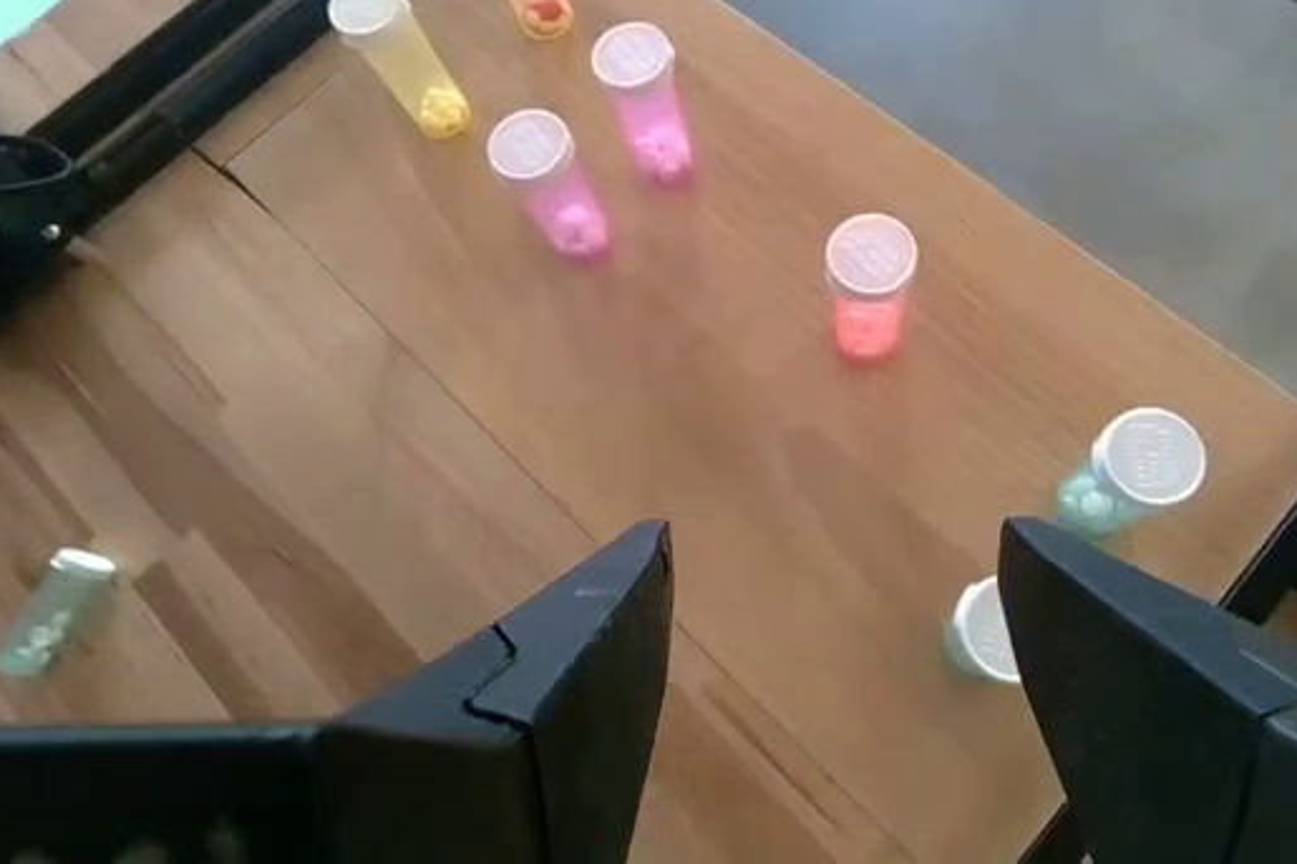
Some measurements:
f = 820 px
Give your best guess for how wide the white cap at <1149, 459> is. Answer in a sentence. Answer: I'd estimate 0.027m.
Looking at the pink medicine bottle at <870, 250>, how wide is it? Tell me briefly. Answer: Around 0.022m, I'd say.
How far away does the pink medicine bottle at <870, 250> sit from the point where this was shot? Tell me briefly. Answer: Looks like 0.238m.
